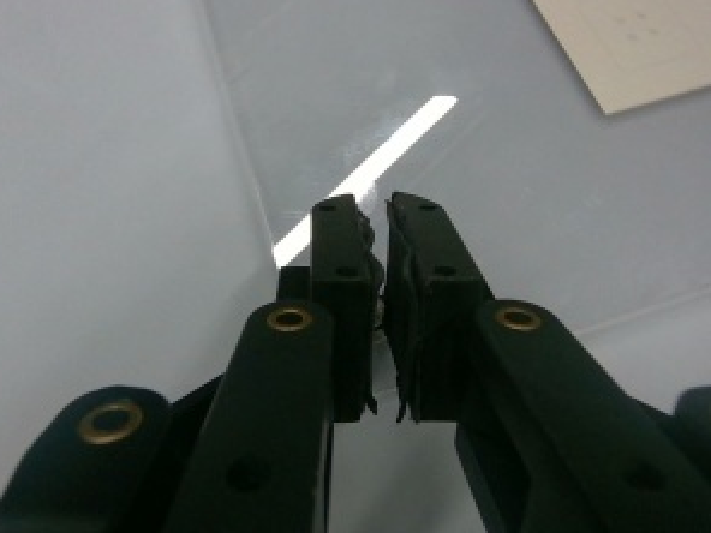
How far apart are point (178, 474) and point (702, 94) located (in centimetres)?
20.7

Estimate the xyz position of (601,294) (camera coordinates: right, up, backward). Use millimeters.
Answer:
(75, -8, -162)

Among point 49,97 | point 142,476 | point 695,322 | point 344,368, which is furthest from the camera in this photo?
point 49,97

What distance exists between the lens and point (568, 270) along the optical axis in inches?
6.48

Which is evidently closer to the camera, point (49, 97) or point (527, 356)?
point (527, 356)

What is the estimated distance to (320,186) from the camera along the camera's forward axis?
17.5 cm

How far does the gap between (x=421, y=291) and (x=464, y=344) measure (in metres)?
0.011

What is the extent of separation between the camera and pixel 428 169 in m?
0.177

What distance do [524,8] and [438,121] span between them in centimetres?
6.2

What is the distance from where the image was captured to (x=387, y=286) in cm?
10.8

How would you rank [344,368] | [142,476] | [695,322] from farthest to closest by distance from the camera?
[695,322] > [344,368] > [142,476]

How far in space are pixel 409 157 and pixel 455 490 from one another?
0.345 feet

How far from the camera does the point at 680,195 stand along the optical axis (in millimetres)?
173

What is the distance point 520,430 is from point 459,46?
16.7 cm

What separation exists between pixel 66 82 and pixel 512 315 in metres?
0.188

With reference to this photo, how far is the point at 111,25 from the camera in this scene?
199mm

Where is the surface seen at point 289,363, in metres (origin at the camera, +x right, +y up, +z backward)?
(-0.008, -0.012, -0.066)

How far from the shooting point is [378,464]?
143 mm

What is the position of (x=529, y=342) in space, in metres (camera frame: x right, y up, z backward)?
(0.024, -0.010, -0.072)

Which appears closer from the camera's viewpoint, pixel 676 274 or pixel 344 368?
pixel 344 368

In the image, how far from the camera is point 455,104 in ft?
0.609

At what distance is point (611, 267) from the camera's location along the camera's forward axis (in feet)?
0.541

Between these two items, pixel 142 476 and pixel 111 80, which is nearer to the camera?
pixel 142 476
